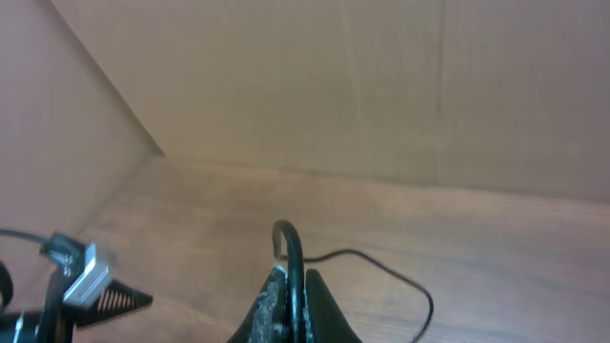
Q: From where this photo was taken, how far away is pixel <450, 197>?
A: Estimated at 59.6 centimeters.
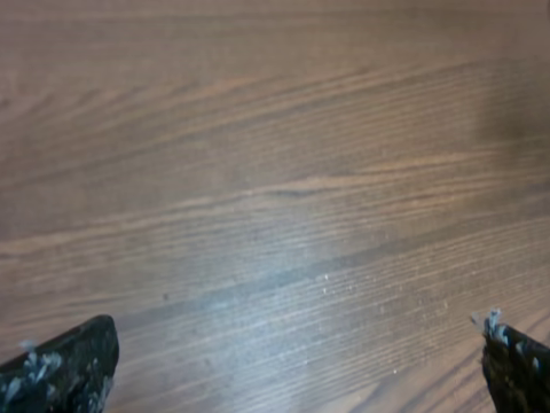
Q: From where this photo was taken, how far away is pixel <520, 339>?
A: Estimated at 7.8 centimeters.
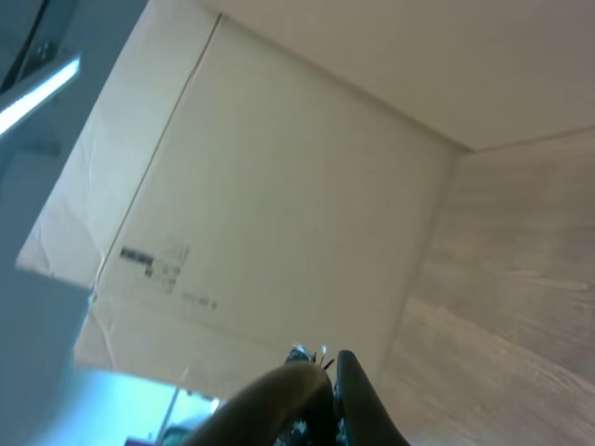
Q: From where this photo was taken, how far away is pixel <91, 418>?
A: Estimated at 366.6 centimeters.
